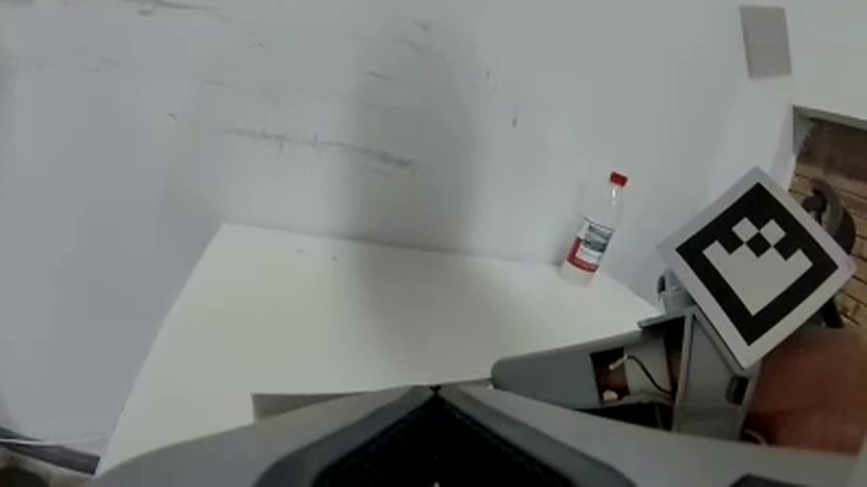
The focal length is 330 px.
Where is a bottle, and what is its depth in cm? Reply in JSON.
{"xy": [598, 227], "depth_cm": 57.8}
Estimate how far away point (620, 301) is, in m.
0.61
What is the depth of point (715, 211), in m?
0.12
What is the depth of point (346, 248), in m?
0.49
